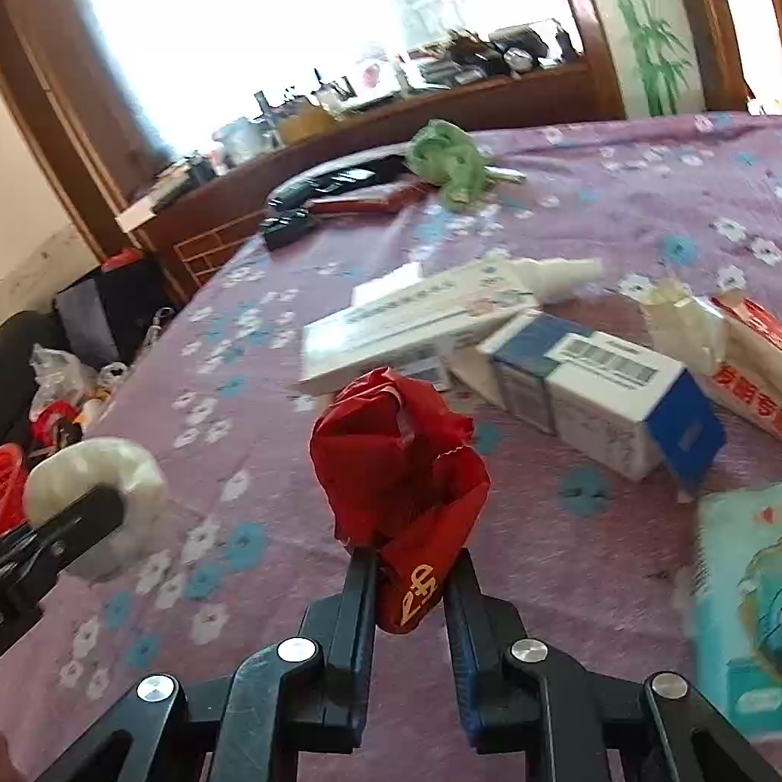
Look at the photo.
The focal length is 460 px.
In terms of width, is the crumpled red wrapper smaller than 0.9 in? True or false?
=> False.
Seen in the photo, is the crumpled red wrapper positioned left or right of the white wad?
=> right
